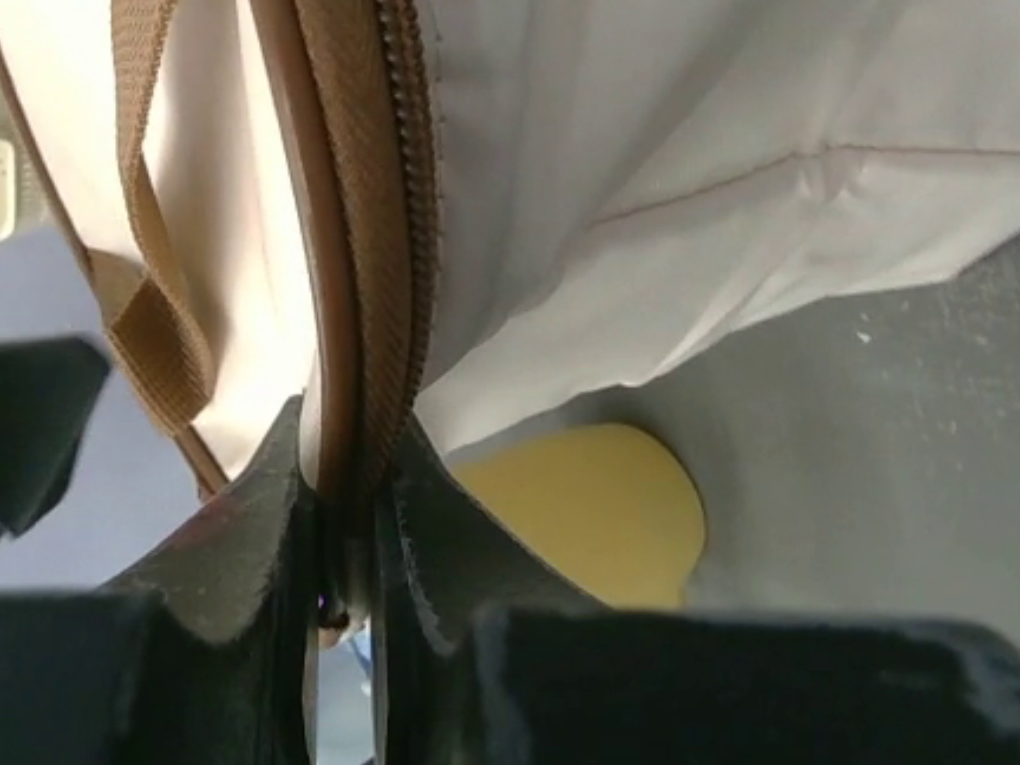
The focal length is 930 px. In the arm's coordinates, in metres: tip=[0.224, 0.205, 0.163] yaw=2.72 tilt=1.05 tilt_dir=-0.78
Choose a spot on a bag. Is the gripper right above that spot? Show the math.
Bag: at (473, 60)
Spot straight below the gripper: (898, 193)
Gap right in the picture: about 0.021 m, after correcting for the viewing angle (in raw pixels, the point is left of the landing spot)
Gap up in the picture: about 0.063 m
Picture right, in the arm's axes = (cos(yaw), sin(yaw)) = (cos(2.72), sin(2.72)) = (-0.912, 0.409)
Picture up, in the arm's axes = (-sin(yaw), cos(yaw)) = (-0.409, -0.912)
Move = gap right * picture right + gap up * picture up = 0.021 * (-0.912, 0.409) + 0.063 * (-0.409, -0.912) = (-0.045, -0.049) m
New position = tip + move = (0.224, 0.205) + (-0.045, -0.049) = (0.179, 0.156) m
Length of the move = sqrt((-0.045)^2 + (-0.049)^2) = 0.067 m
Lined up (within 0.02 m)? 0.067 >= 0.02, so no
